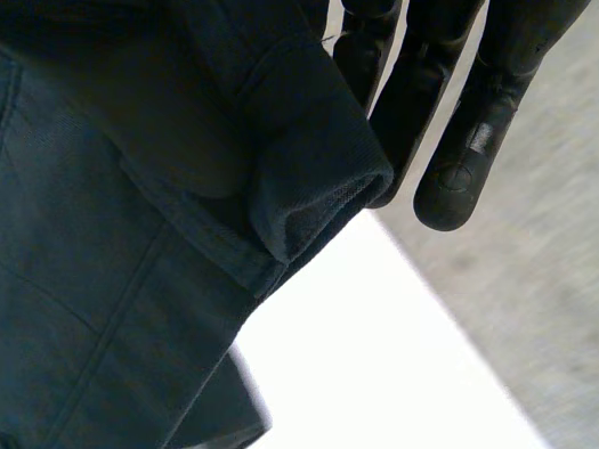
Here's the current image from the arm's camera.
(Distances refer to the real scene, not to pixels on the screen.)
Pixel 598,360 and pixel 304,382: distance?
Roughly 422 mm.
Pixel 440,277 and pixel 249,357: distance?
Roughly 397 mm.
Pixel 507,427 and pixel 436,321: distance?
Roughly 164 mm.
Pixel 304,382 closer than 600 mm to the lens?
Yes.
